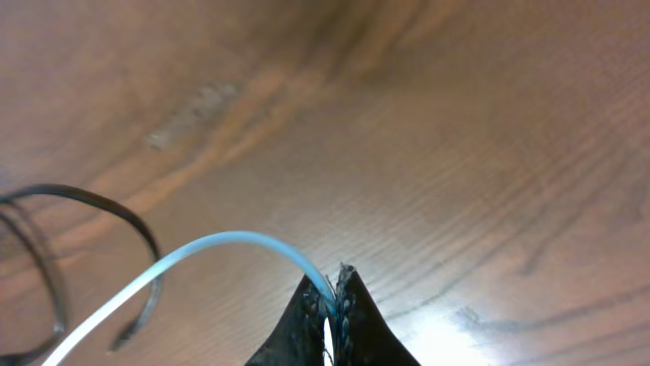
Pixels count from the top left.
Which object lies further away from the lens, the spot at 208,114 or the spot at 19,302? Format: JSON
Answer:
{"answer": "spot at 19,302"}
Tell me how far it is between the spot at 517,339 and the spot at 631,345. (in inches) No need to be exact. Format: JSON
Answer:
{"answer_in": 3}
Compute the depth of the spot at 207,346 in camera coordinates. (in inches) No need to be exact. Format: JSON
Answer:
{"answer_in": 10}
